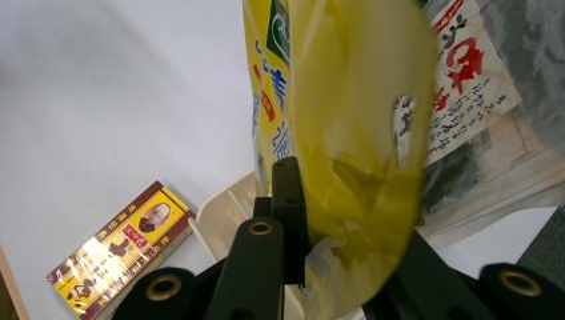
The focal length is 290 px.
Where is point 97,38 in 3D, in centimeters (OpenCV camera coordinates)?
(-26.5, -17.6, 41.4)

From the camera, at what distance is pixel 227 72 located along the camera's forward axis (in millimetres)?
398

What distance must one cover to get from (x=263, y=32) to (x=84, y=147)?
310mm

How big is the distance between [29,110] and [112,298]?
26.6 cm

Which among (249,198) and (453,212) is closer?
(453,212)

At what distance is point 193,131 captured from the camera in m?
0.351

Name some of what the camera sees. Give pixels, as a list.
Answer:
- bag (347,134)

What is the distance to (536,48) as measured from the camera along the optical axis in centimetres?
11.7

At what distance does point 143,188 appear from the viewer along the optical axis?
0.313 metres

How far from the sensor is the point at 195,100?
37.2cm

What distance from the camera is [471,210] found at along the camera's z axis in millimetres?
140

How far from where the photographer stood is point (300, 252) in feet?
0.268

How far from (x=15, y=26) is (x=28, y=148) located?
0.723ft

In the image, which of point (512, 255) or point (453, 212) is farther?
point (512, 255)

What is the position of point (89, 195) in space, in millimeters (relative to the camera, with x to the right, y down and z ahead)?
(-204, 38, 305)

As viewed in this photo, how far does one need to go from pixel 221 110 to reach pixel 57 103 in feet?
0.666

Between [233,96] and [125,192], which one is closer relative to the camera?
[125,192]

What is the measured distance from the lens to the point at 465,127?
14.8 centimetres
